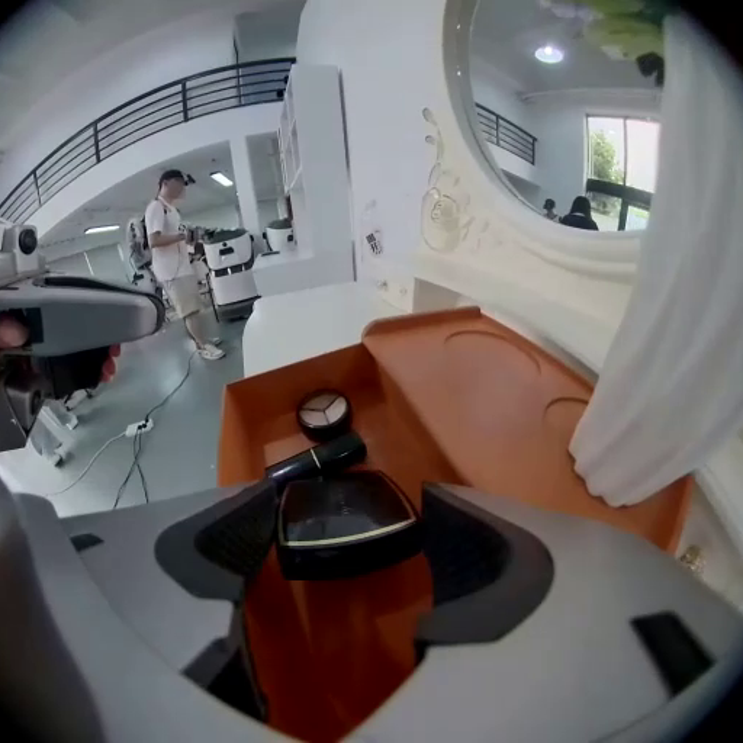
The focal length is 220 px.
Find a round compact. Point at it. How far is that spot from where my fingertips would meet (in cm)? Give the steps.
Where the fingertips would meet: at (337, 478), depth ≈ 10.7 cm
Round compact: at (324, 414), depth ≈ 18.5 cm
Forward = object depth − fingertip depth = 18.5 − 10.7 = 7.8 cm
Right of the fingertips ≈ -1.5 cm
Down from the fingertips ≈ -2.0 cm
Total distance = √(forward² + right² + down²) = √(7.8² + (-1.5)² + (-2.0)²) = 8.2 cm
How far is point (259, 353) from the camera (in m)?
0.345
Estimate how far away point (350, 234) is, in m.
1.160
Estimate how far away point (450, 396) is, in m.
0.129
